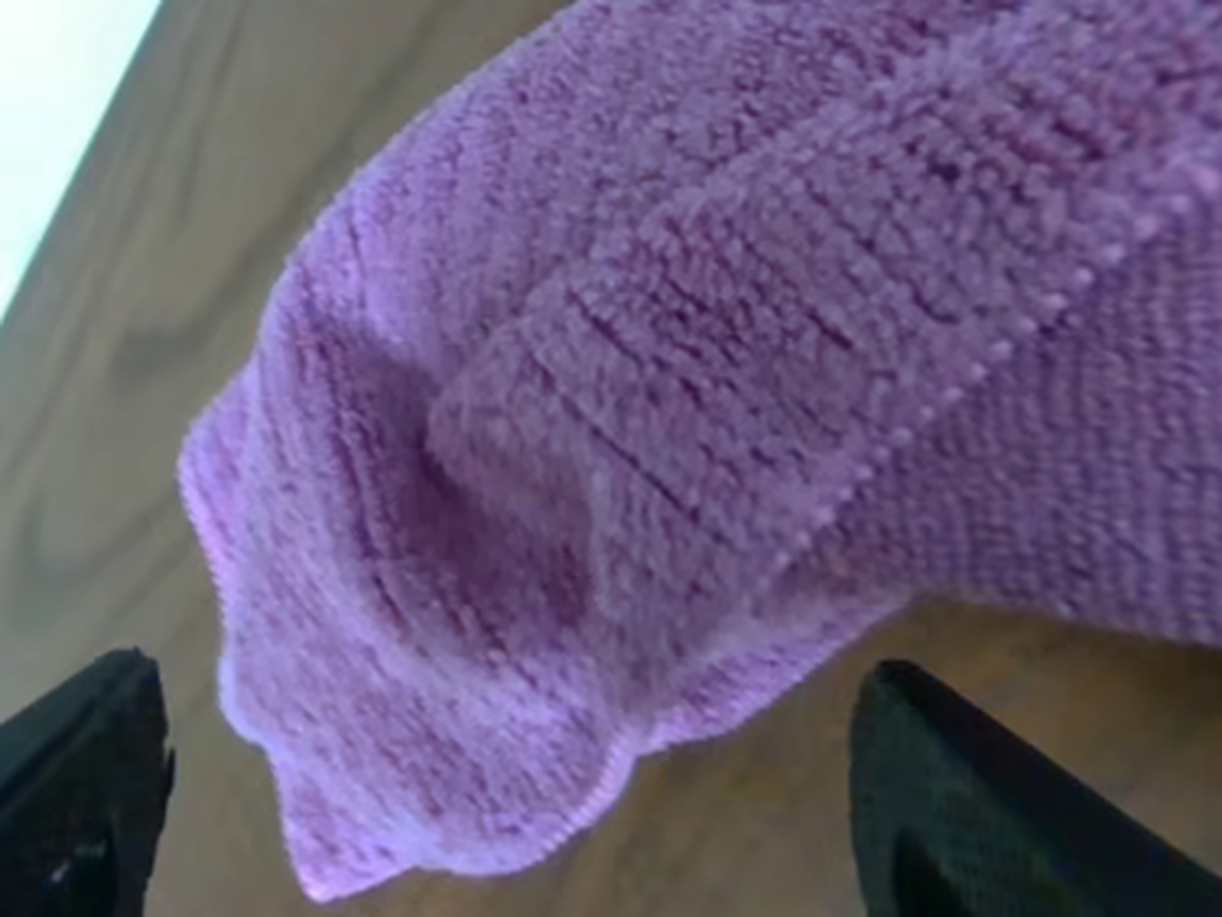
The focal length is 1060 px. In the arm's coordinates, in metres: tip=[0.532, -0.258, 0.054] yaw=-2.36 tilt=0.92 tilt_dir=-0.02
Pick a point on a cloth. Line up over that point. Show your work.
Cloth: pixel (953, 261)
Where the gripper would land: (638, 713)
Offset right in the picture ≈ 0.037 m
Offset up in the picture ≈ 0.040 m
Picture right, in the arm's axes = (cos(yaw), sin(yaw)) = (cos(-2.36), sin(-2.36)) = (-0.710, -0.704)
Picture up, in the arm's axes = (-sin(yaw), cos(yaw)) = (0.704, -0.710)
Move = offset right × picture right + offset up × picture up = 0.037 × (-0.710, -0.704) + 0.040 × (0.704, -0.710) = (0.002, -0.054) m
New position = tip + move = (0.532, -0.258) + (0.002, -0.054) = (0.534, -0.312) m
Distance to move = √(0.002² + (-0.054)²) = 0.054 m
Lined up before the move (within 0.02 m)? 0.054 ≥ 0.02, so no
